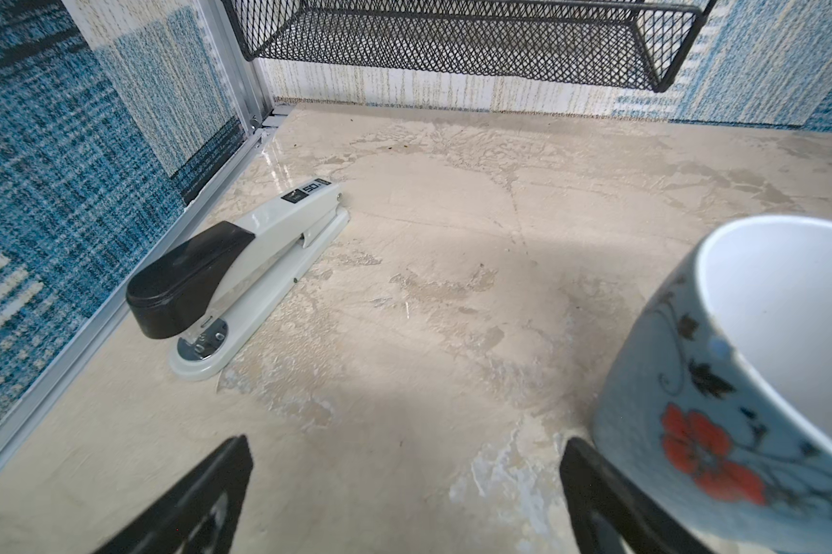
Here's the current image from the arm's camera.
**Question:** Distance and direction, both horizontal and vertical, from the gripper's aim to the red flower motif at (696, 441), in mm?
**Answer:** 81 right; 7 up

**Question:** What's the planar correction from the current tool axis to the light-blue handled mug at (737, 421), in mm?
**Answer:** 80 right; 23 up

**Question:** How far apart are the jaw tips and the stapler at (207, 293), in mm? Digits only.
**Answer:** 139

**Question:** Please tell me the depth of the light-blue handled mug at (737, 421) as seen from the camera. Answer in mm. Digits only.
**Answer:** 78

